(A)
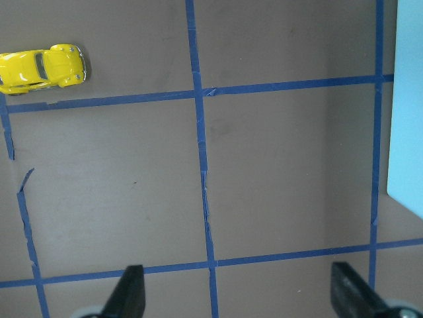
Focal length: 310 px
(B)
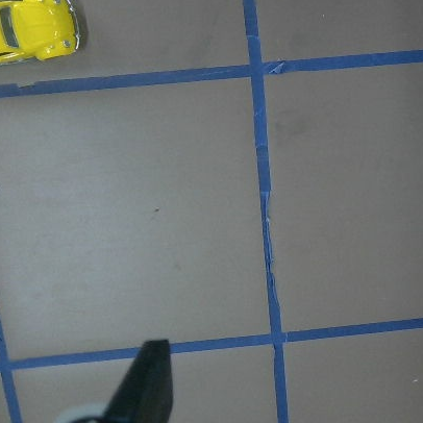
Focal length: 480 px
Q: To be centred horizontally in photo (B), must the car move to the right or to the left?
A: Right
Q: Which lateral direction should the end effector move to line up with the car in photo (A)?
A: Left
